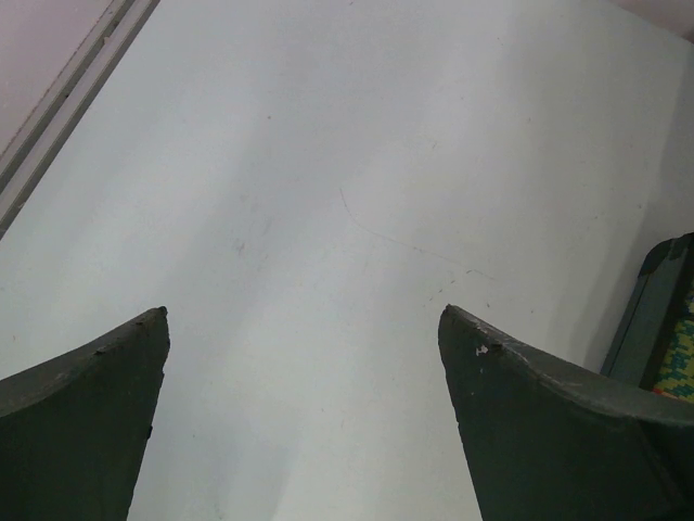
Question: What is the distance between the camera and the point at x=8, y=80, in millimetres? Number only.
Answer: 362

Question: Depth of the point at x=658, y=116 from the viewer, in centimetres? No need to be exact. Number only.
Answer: 55

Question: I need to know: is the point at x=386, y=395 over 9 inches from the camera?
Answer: yep

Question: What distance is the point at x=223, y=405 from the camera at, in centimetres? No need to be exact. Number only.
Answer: 35

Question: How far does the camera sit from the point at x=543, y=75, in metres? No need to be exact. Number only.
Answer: 0.52

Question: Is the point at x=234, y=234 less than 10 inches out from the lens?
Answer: nope

